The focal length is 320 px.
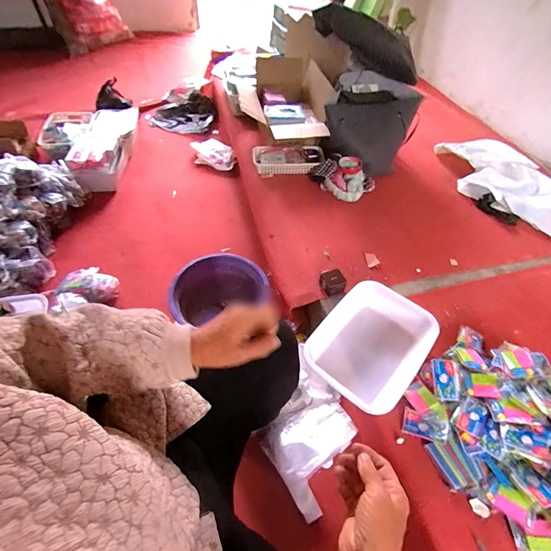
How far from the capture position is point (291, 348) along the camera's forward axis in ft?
1.584

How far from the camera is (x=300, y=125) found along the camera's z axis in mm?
1217

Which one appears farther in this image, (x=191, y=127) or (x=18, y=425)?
(x=191, y=127)

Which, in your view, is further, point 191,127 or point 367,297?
point 191,127

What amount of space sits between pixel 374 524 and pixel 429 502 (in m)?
0.368

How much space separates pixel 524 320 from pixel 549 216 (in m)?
0.490

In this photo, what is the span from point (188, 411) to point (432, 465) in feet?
1.646

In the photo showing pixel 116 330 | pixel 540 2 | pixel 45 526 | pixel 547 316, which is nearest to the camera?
pixel 45 526

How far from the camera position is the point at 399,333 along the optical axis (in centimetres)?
75.6

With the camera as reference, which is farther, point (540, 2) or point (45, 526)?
point (540, 2)

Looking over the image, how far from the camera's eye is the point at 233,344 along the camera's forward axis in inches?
14.49

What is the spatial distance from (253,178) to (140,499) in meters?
1.247

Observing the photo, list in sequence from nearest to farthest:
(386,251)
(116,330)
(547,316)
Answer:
(116,330) → (547,316) → (386,251)

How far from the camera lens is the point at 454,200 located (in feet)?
3.883

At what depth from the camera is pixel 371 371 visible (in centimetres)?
73.6

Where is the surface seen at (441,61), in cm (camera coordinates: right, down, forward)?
(90.5, -117.0, 175.0)

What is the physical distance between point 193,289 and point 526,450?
0.837m

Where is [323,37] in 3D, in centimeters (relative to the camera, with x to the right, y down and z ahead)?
(19.5, -95.9, 129.5)

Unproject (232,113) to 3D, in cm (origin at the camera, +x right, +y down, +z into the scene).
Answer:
(-20.7, -79.1, 156.2)

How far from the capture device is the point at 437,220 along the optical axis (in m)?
1.161

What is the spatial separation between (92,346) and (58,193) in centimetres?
108.0

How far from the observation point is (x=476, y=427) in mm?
639

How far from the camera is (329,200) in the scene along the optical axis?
1.148 m
